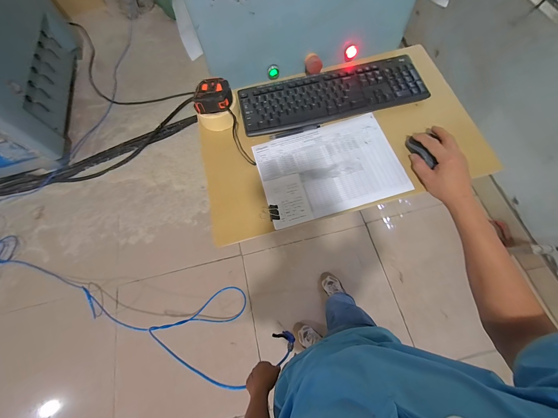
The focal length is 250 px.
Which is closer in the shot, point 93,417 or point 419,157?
point 419,157

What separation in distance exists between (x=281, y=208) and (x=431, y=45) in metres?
1.782

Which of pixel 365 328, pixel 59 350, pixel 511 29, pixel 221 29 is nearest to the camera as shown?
pixel 221 29

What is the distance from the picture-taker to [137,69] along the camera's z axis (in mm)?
2274

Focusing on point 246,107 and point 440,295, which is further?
point 440,295

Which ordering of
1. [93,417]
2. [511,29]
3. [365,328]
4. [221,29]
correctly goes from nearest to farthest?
[221,29] < [365,328] < [511,29] < [93,417]

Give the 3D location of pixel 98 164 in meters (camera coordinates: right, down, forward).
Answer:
(-1.317, -0.328, 1.821)

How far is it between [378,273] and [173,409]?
4.323 feet

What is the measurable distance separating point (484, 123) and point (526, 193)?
16.70 inches

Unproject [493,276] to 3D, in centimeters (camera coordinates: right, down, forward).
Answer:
(35.7, 11.3, 41.6)

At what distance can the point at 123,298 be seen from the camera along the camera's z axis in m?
1.491

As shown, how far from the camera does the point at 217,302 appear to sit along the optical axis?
1.414 metres

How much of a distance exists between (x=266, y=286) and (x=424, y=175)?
1.118 m

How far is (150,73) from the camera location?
2309mm

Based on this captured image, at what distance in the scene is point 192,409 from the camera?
1288mm

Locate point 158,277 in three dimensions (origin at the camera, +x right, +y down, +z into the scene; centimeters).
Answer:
(-75.2, 42.5, 155.5)

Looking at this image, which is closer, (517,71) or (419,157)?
(419,157)

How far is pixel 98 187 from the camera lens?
1828 millimetres

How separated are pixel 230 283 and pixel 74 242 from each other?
102.7 cm

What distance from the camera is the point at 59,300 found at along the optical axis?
5.125 ft

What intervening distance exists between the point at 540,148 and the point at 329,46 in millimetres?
1236

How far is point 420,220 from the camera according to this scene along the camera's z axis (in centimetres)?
143.5

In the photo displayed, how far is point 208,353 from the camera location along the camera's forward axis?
1.337 meters
